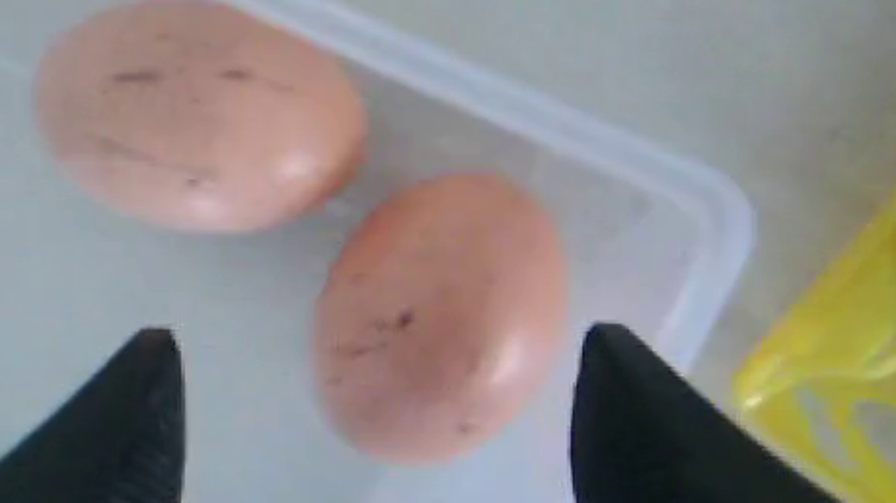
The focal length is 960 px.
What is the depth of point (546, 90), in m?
0.199
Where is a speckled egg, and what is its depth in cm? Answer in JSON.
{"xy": [441, 314], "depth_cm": 15.9}
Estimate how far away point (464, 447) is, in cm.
16.5
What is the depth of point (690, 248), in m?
0.199
